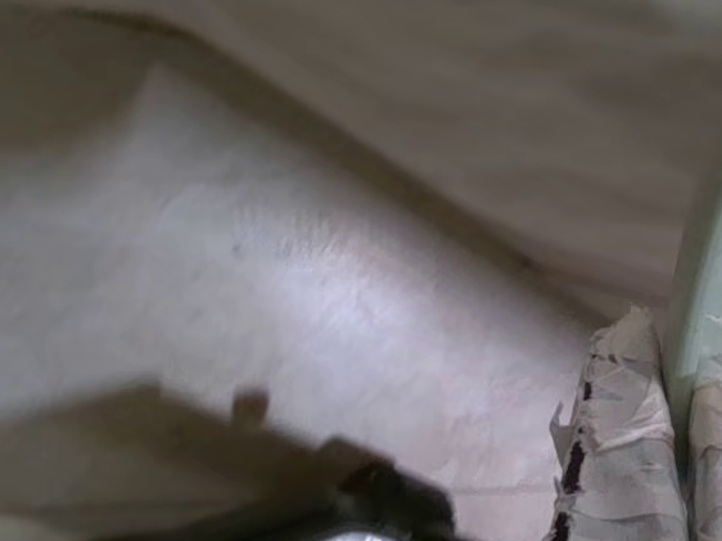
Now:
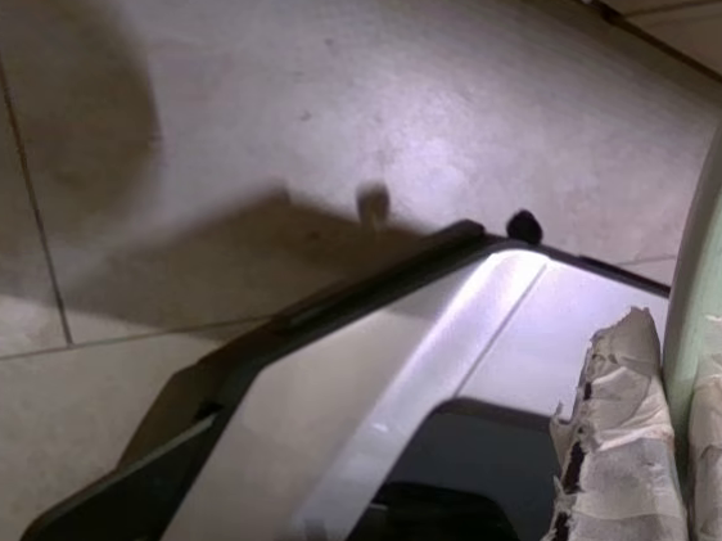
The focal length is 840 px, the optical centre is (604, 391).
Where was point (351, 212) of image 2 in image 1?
[224, 412]
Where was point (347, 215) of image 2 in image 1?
[219, 415]
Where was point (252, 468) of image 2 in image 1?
out of view
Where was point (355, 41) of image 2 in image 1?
[263, 250]
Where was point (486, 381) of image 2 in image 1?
out of view
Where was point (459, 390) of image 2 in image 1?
out of view
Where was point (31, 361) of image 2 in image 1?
out of view
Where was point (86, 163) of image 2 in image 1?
out of view
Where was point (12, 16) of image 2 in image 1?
out of view
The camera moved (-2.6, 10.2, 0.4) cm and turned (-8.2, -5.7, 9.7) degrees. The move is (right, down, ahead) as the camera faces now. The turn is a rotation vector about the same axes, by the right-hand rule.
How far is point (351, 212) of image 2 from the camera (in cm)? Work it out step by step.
Match in image 1: (224, 412)
Lens distortion: small
With the camera's turn undone = (224, 412) rotated by (8.2, 5.7, -9.7) degrees = (318, 348)
Disparity in y = 348 - 212 = 136 px
Pixels from centre = 348 - 391 = -43 px
Depth = (focal length * move down - pixels from centre * move ahead) / disparity = (840 * 10.2 - (-43) * 0.4) / 136 = (8568 - (-17.2)) / 136 = 8585.2 / 136 = 63.1 cm
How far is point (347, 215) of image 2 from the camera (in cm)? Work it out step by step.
Match in image 1: (219, 415)
Lens distortion: small
With the camera's turn undone = (219, 415) rotated by (8.2, 5.7, -9.7) degrees = (315, 352)
Disparity in y = 352 - 215 = 137 px
Pixels from centre = 352 - 391 = -39 px
Depth = (focal length * move down - pixels from centre * move ahead) / disparity = (840 * 10.2 - (-39) * 0.4) / 137 = (8568 - (-15.6)) / 137 = 8583.6 / 137 = 62.7 cm
